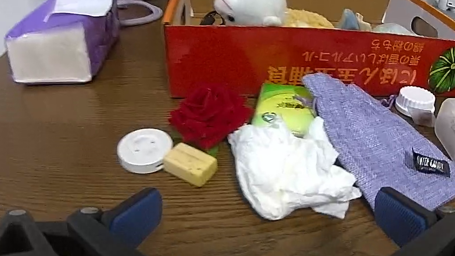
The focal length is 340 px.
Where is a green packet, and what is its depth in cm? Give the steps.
Position in the image: (285, 109)
Endpoints: (257, 100), (314, 115)
Apparent size = sqrt((314 - 257)**2 + (115 - 100)**2) = 59 px
Actual size ~ 4.8 cm
Depth = focal length * actual size / apparent size = 340 * 4.8 / 59 = 27.7 cm
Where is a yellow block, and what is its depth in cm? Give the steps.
Position in the image: (191, 164)
Endpoints: (181, 179), (198, 149)
Apparent size = sqrt((198 - 181)**2 + (179 - 149)**2) = 34 px
Actual size ~ 2.3 cm
Depth = focal length * actual size / apparent size = 340 * 2.3 / 34 = 23.0 cm
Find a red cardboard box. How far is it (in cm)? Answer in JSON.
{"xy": [316, 62], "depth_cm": 29.6}
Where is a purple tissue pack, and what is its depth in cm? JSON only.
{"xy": [61, 40], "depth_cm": 27.9}
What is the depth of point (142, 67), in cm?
35.0
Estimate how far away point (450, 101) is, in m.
0.263
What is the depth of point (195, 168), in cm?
21.3
